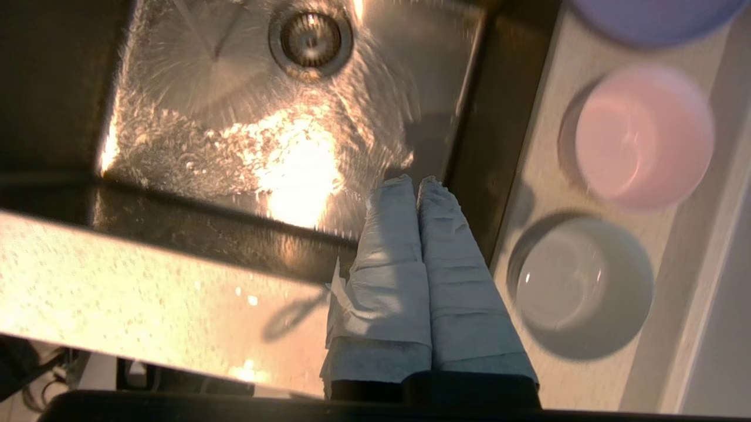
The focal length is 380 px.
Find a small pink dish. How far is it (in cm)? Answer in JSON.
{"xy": [642, 135], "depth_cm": 34.3}
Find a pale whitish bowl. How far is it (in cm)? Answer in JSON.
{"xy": [580, 288], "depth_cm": 36.4}
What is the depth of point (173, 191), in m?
0.529
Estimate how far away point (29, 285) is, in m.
0.310
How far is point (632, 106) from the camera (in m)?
0.331
